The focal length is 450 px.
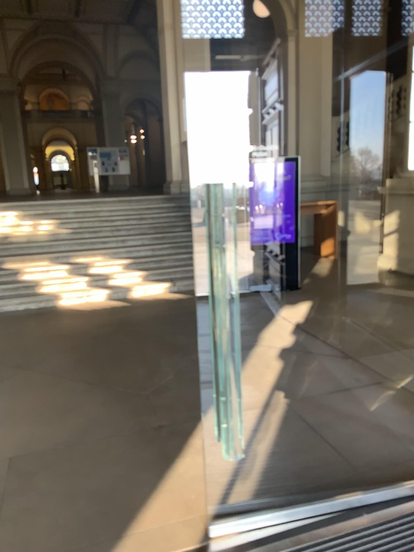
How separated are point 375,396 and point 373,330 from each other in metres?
1.51

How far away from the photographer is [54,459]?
2.57 metres

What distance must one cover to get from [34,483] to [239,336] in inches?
99.3

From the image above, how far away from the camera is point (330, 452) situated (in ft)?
8.31

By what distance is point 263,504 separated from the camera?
2131 millimetres

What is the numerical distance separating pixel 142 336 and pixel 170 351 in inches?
21.0

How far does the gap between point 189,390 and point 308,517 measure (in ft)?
4.79

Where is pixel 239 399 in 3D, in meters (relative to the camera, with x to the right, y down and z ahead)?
(0.23, 0.91, 3.16)

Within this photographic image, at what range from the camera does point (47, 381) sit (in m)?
3.61

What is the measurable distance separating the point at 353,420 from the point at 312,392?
0.43 meters

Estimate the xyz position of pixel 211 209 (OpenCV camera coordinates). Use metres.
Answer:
(0.02, -0.25, 1.82)

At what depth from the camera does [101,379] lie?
3.62 metres

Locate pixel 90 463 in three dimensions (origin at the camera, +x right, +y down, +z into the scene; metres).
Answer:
(-0.65, 1.08, 2.52)

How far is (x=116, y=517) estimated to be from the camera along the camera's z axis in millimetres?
2098

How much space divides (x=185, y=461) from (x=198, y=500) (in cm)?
32

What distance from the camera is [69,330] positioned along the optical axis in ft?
15.8

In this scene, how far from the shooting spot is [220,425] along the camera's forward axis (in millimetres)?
2811

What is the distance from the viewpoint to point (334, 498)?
7.14 feet
